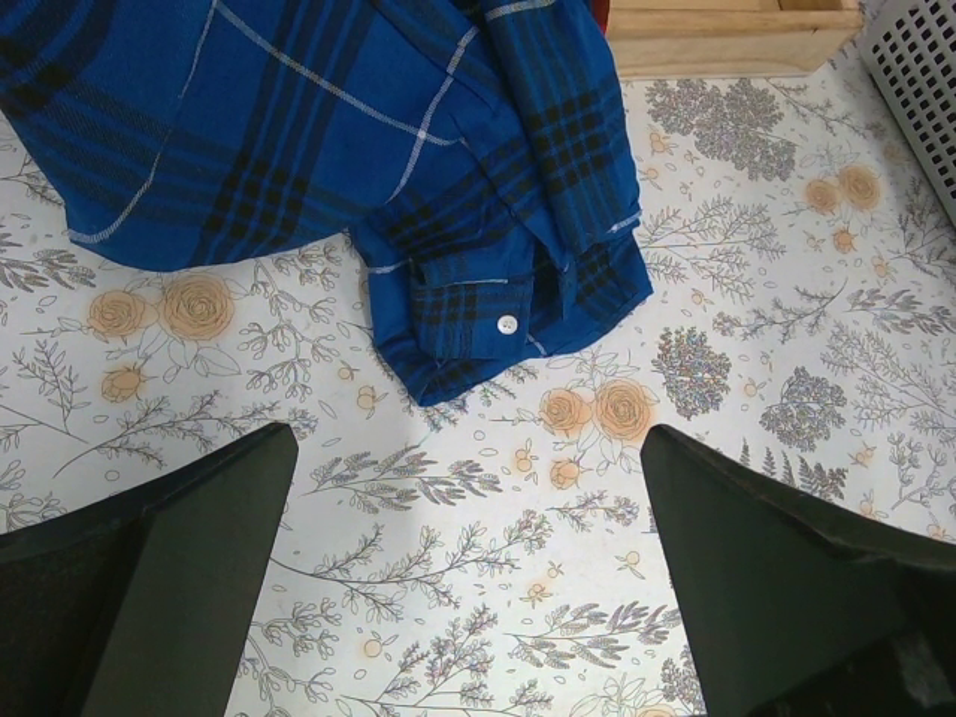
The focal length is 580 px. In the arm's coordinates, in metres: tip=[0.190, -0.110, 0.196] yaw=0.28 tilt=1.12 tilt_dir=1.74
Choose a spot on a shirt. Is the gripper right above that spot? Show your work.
Shirt: at (217, 130)
Going straight down, the gripper lands at: (395, 475)
Gap right in the picture: about -0.084 m
Gap up in the picture: about 0.121 m
Picture right, in the arm's axes = (cos(yaw), sin(yaw)) = (cos(0.28), sin(0.28)) = (0.961, 0.276)
Picture up, in the arm's axes = (-sin(yaw), cos(yaw)) = (-0.276, 0.961)
Move = gap right * picture right + gap up * picture up = -0.084 * (0.961, 0.276) + 0.121 * (-0.276, 0.961) = (-0.114, 0.093) m
New position = tip + move = (0.190, -0.110) + (-0.114, 0.093) = (0.076, -0.017) m
Length of the move = sqrt((-0.114)^2 + 0.093^2) = 0.147 m
Lined up (within 0.02 m)? 0.147 >= 0.02, so no
